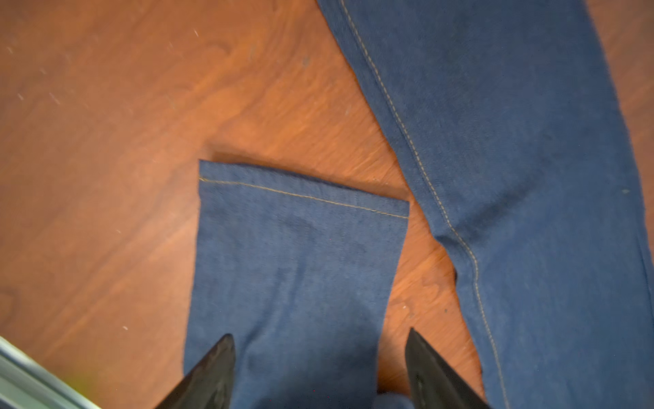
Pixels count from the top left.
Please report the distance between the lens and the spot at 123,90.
approximately 15.3cm
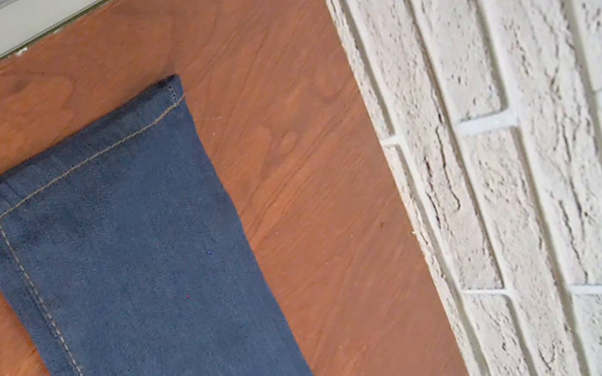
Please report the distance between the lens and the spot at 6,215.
approximately 20.3cm
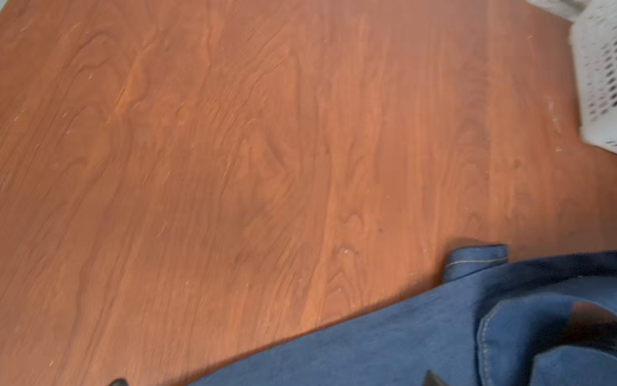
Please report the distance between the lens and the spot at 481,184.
approximately 36.6cm
